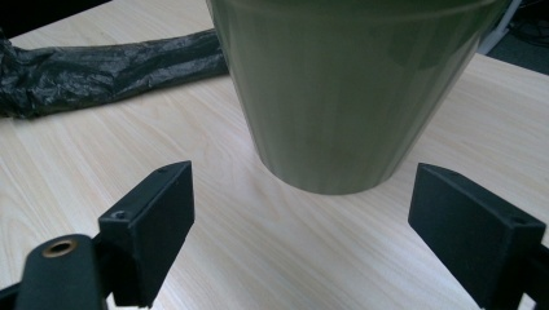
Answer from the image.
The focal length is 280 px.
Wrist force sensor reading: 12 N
distance from camera to the bucket wall located at column 343, row 91? Measure in m. Digits only.
0.159
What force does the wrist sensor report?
The wrist sensor reports a force of 12 N.
Assess if the spot at pixel column 390, row 122 is at a larger distance from the camera than the bag located at column 110, row 69. (Y/N)
N.
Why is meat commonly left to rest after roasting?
Resting allows the meat to retain more of its juices when it is cut.
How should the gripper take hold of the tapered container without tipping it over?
Grasp its sides evenly and gently.
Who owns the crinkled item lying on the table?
The photo cannot tell us that.
Can you tell how far the spot at pixel column 236, row 110 is from the camera? Measure in m. Digits only.
0.339
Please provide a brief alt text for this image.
Gripper facing a green container on a wooden surface.
